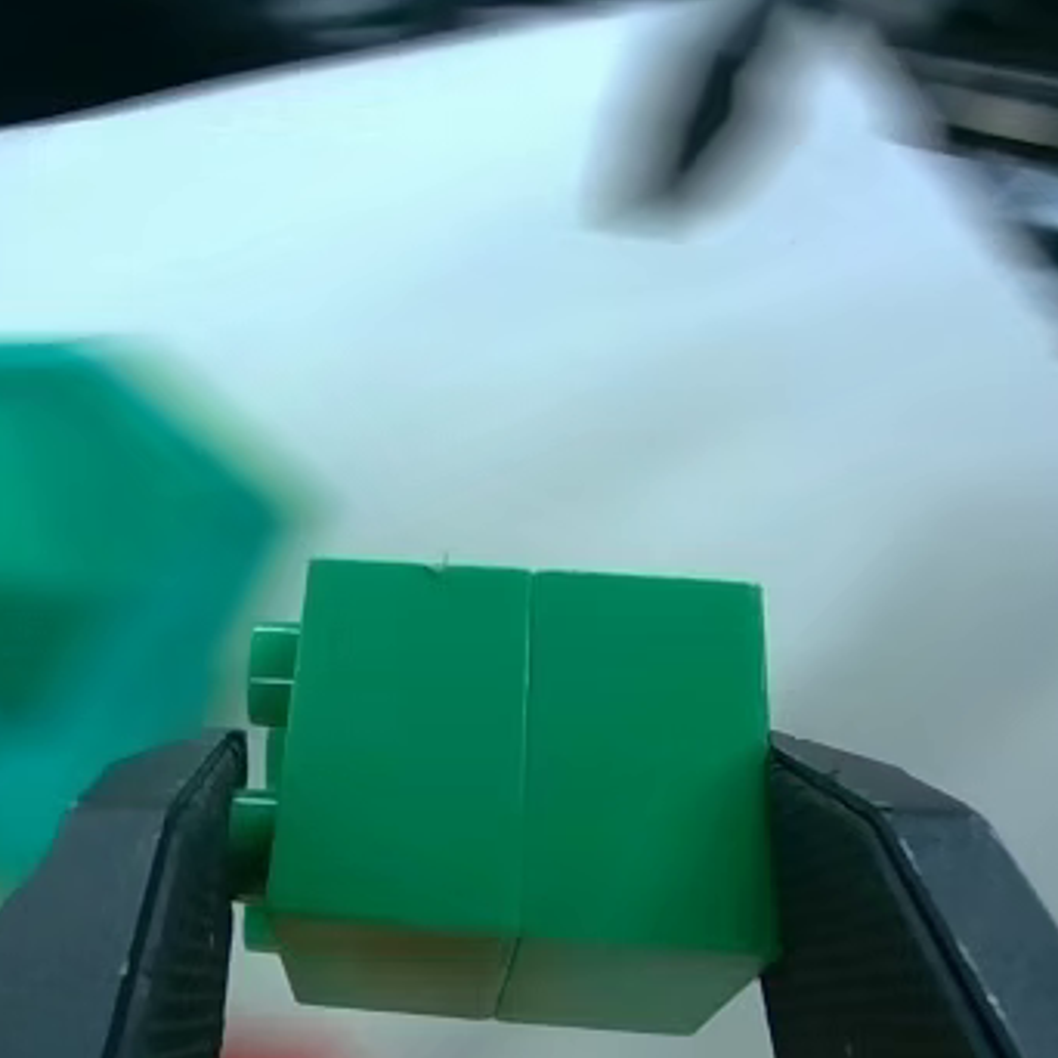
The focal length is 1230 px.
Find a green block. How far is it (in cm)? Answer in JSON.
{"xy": [651, 923], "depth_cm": 9.2}
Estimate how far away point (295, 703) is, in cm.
10.0
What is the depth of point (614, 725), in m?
0.099
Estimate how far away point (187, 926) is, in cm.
7.7
